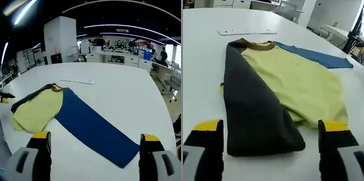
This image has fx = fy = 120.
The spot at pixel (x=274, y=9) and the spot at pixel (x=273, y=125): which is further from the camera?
Between the spot at pixel (x=274, y=9) and the spot at pixel (x=273, y=125), the object deeper in the scene is the spot at pixel (x=274, y=9).
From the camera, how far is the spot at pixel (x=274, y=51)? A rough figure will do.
Judging by eye, the spot at pixel (x=274, y=51) is 394 mm from the camera.
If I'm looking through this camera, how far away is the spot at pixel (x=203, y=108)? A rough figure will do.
The distance from the camera to the spot at pixel (x=203, y=108) is 181 mm.
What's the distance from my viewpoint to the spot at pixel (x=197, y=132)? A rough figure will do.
The distance from the camera to the spot at pixel (x=197, y=132) comes out to 81 mm.
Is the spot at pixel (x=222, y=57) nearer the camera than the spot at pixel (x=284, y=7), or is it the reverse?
Between the spot at pixel (x=222, y=57) and the spot at pixel (x=284, y=7), the one more in the foreground is the spot at pixel (x=222, y=57).
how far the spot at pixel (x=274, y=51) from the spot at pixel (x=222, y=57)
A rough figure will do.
Between the spot at pixel (x=274, y=51) and the spot at pixel (x=222, y=57), the distance is 175 mm.
